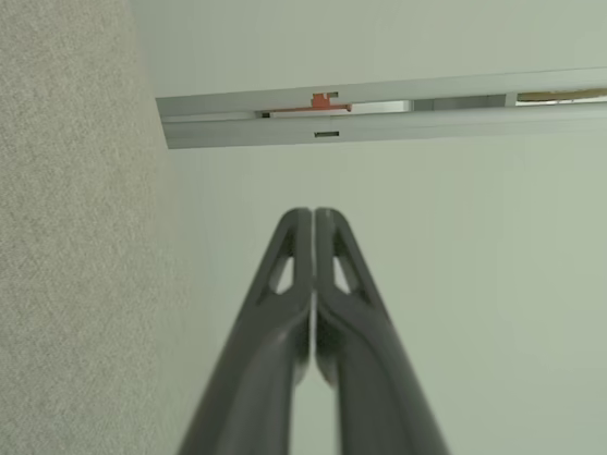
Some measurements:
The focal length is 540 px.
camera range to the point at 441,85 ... 71.0 centimeters
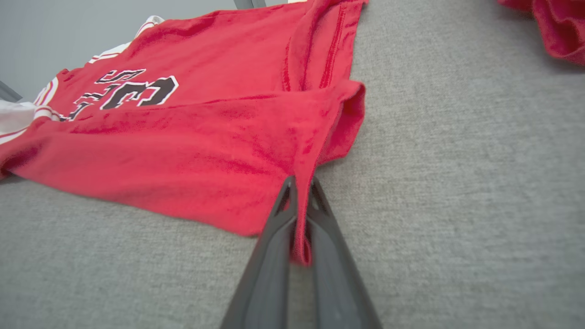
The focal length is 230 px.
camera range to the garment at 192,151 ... 12.4 centimeters
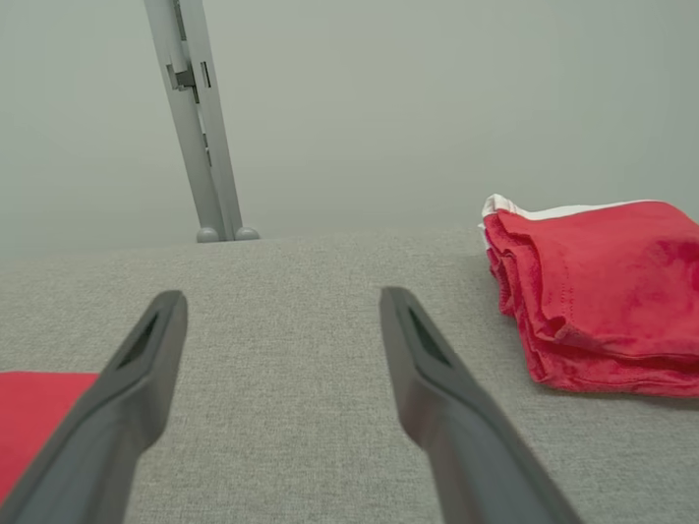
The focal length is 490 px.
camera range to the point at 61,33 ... 63.5 centimeters
